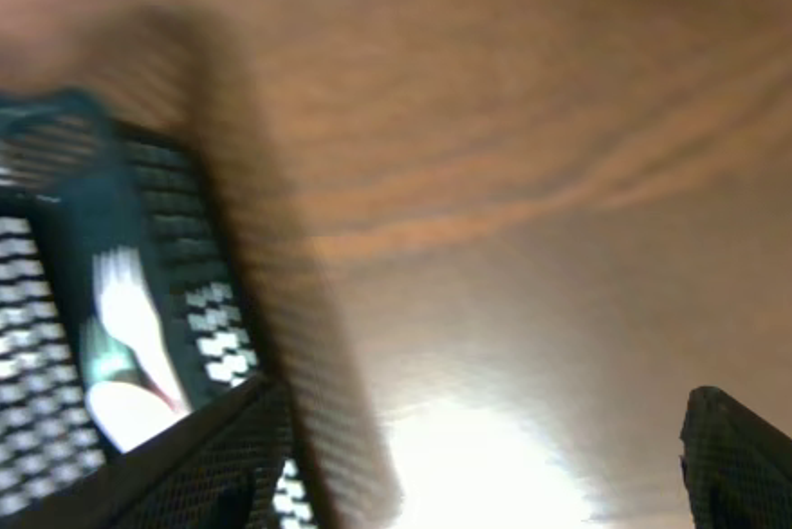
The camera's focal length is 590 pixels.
I'm aiming for the black basket at column 47, row 186: left or right from here? Tell me briefly.

Hmm, left.

How far is the black basket at column 47, row 186 beyond where the jaws currently end, along the gripper axis? (in cm) Tell me briefly.

23.0cm along the approach axis.

